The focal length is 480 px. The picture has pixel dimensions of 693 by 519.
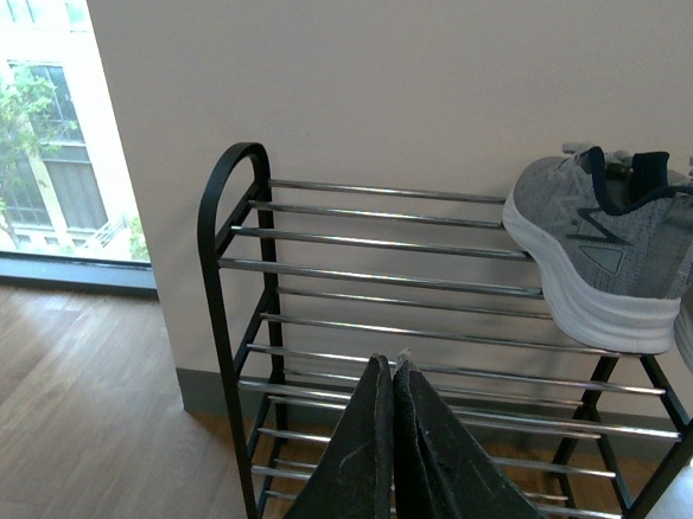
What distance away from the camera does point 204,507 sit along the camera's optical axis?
0.732 metres

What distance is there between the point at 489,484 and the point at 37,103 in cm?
137.8

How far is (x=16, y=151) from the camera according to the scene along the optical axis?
1.219m

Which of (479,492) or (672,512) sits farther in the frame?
(672,512)

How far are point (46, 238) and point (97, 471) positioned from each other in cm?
83.2

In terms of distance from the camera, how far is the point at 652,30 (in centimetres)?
46.0

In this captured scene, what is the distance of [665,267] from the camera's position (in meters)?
0.289

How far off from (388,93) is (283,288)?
283 millimetres

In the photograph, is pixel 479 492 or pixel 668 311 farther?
pixel 668 311

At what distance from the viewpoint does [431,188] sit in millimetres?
567

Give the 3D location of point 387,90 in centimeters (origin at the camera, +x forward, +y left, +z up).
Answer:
(51.9, -4.5, 18.4)

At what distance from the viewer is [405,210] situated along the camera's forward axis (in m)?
0.584

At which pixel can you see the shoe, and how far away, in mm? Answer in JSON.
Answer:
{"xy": [601, 232], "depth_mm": 319}

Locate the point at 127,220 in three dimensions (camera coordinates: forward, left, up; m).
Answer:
(1.288, 0.598, 0.105)

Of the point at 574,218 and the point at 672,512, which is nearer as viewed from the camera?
the point at 574,218

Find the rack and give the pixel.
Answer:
[233, 205]

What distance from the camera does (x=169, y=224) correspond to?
0.647 metres

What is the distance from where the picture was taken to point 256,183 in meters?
0.541

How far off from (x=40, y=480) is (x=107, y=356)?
30.0cm
